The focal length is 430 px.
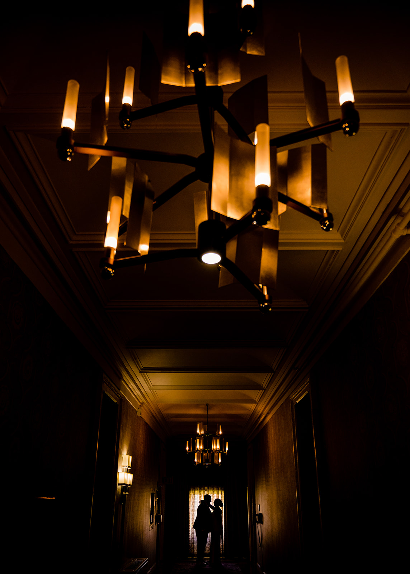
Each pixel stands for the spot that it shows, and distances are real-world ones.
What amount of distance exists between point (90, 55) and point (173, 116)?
558 mm

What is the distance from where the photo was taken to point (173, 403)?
10.5m

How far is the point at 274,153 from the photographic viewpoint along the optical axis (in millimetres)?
1442

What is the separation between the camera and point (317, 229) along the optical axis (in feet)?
12.3

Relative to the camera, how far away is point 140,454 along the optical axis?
9.58 meters

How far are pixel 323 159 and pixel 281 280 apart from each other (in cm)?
303

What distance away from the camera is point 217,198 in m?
1.35

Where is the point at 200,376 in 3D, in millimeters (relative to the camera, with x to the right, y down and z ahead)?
(-94, 1802, 8578)

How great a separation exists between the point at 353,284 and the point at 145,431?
7835 mm

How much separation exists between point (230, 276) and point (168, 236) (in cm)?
186

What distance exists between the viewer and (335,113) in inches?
103

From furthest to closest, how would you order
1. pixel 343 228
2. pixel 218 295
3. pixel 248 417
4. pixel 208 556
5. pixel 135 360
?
pixel 208 556 → pixel 248 417 → pixel 135 360 → pixel 218 295 → pixel 343 228

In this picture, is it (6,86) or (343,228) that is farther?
(343,228)

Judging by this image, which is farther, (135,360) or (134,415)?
(134,415)

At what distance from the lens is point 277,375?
7.65m

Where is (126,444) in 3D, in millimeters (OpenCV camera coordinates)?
(-1463, 2936, 7965)

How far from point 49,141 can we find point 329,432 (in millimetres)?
4403

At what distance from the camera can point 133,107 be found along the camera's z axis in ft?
8.52

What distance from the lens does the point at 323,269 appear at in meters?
4.26

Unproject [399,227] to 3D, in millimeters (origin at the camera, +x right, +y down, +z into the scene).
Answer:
(1410, -433, 3102)

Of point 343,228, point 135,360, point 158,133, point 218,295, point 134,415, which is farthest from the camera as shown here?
point 134,415

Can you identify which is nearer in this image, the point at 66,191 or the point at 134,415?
the point at 66,191

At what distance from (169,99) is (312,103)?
1.28 metres
